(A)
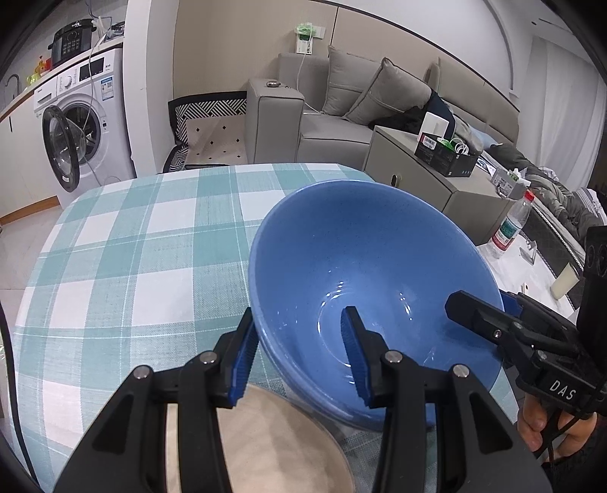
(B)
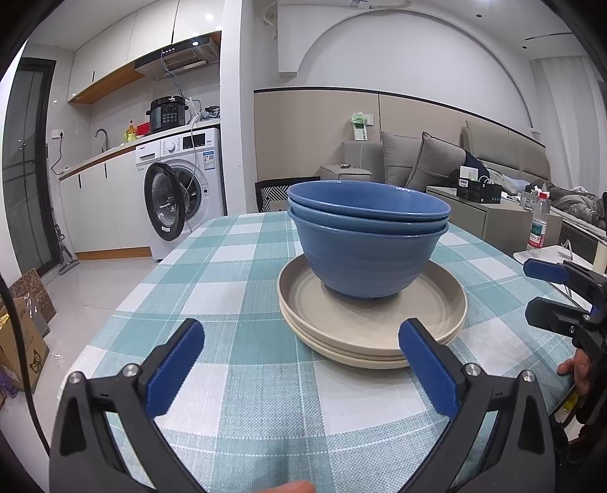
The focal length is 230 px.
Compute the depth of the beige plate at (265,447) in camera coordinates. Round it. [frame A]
13 cm.
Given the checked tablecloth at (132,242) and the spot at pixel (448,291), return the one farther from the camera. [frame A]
The checked tablecloth at (132,242).
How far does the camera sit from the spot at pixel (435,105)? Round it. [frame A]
102 cm.
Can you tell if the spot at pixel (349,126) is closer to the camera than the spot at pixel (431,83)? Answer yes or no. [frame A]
Yes.
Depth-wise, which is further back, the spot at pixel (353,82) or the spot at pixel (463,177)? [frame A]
The spot at pixel (353,82).
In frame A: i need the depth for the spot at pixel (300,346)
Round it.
14 cm.
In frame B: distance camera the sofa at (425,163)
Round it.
130 cm.
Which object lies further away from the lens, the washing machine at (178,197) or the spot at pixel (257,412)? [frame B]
The washing machine at (178,197).
